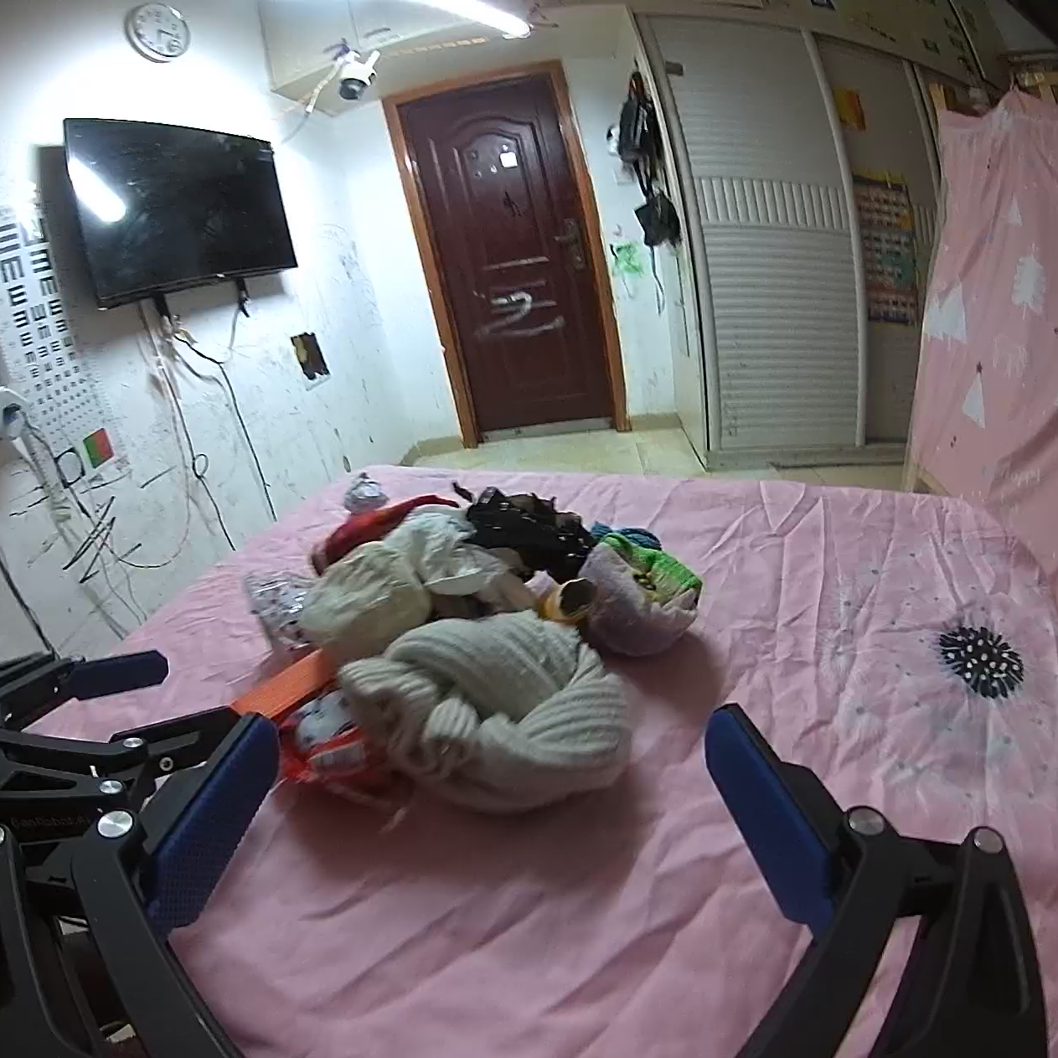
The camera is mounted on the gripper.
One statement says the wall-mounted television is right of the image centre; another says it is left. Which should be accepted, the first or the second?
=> the second
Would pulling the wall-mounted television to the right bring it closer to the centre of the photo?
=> yes
